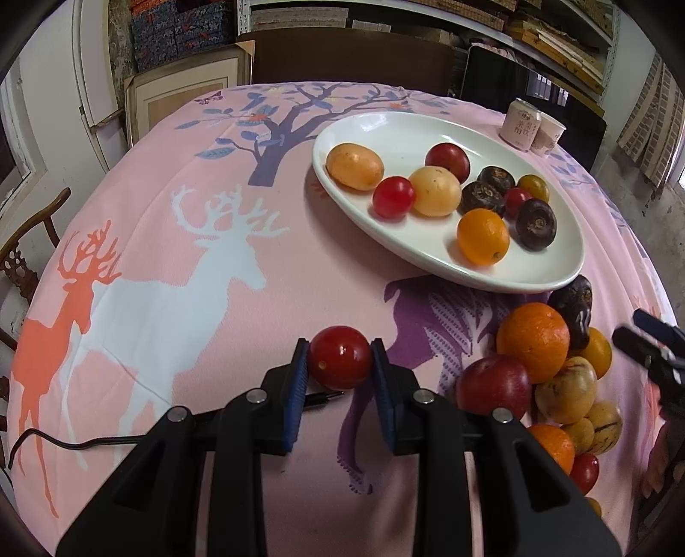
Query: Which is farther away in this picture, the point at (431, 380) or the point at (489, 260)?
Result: The point at (489, 260).
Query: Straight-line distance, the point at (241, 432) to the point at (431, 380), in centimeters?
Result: Approx. 10.0 centimeters.
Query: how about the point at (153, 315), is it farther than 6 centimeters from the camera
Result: Yep.
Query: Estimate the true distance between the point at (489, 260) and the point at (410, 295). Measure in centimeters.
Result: Approx. 5.7 centimeters.
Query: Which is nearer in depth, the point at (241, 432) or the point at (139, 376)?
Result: The point at (241, 432).
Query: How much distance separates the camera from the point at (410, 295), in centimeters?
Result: Approx. 15.6 centimeters.
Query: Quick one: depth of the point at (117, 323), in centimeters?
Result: Approx. 12.0 centimeters.
